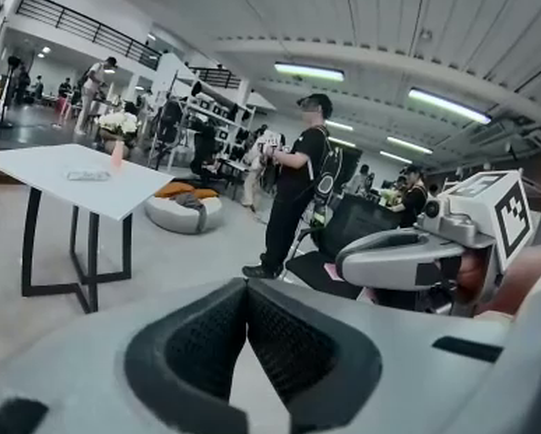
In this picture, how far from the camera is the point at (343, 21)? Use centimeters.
Around 183.3 centimeters
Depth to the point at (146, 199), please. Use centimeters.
Around 74.1 centimeters
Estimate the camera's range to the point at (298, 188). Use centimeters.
Around 163.1 centimeters
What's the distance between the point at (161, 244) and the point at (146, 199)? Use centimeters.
Around 121.5 centimeters
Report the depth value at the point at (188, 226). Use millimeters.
Around 2120 millimeters
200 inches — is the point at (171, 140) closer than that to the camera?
Yes
